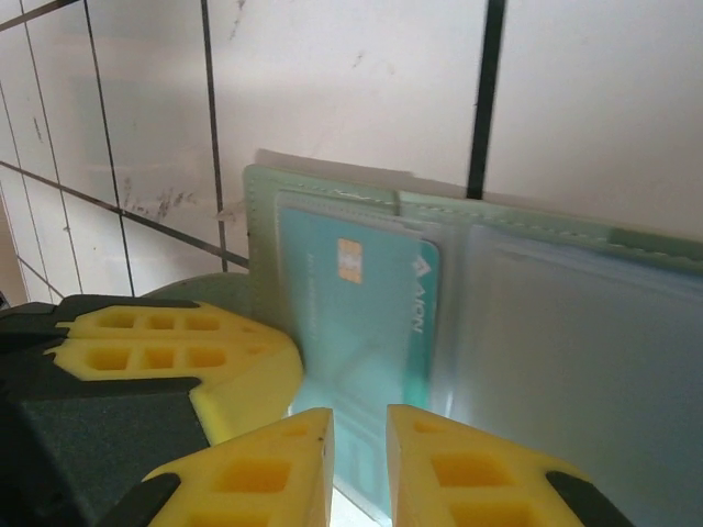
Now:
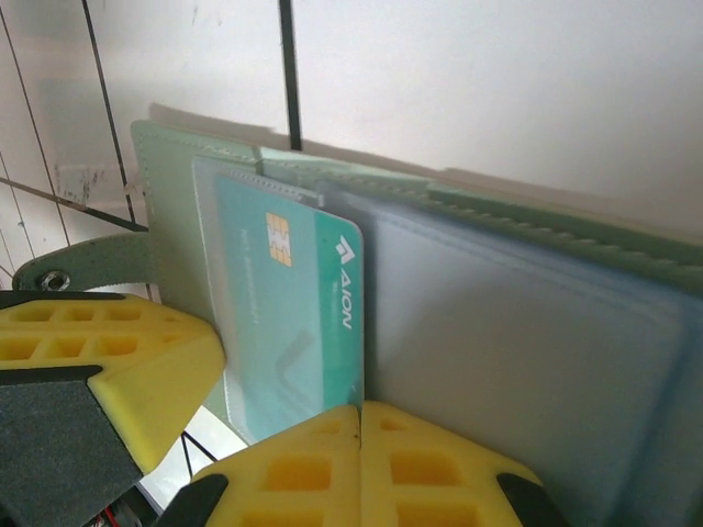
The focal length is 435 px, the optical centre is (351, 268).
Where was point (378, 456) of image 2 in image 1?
on the gripper
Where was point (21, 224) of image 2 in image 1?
[66, 229]
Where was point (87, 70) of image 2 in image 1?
[193, 94]
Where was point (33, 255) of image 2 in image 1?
[75, 262]
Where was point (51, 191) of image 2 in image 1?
[115, 203]
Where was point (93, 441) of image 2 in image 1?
hidden
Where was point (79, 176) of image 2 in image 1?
[158, 193]
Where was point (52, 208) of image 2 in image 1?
[112, 219]
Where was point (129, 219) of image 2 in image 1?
[217, 244]
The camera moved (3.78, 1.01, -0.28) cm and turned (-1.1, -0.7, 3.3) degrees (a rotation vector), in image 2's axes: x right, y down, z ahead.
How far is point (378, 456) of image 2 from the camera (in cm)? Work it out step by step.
In image 1: it moves with the camera, so can't triangulate
Estimated depth ≈ 6.8 cm
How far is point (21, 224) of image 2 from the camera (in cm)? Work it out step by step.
In image 1: (66, 229)
Lens distortion: small
Corrected for the turn = (66, 229) rotated by (1.1, 0.7, -3.3) degrees = (71, 237)
Parallax in x = 71 − 21 = 50 px
Pixels from centre = 71 − 351 = -280 px
Depth = (focal length × move right − pixels from centre × move ahead) / parallax = (435 × 3.78 − (-280) × (-0.28)) / 50 = (1644.3 − 78.4) / 50 = 1565.9 / 50 = 31.3 cm
